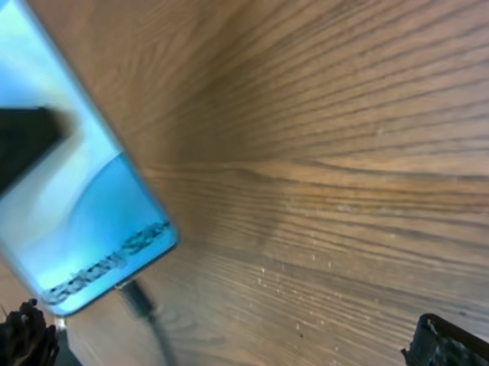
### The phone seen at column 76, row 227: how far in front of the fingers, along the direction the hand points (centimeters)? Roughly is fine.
8 cm

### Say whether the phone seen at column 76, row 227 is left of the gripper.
Yep

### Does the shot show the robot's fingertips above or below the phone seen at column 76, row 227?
Below

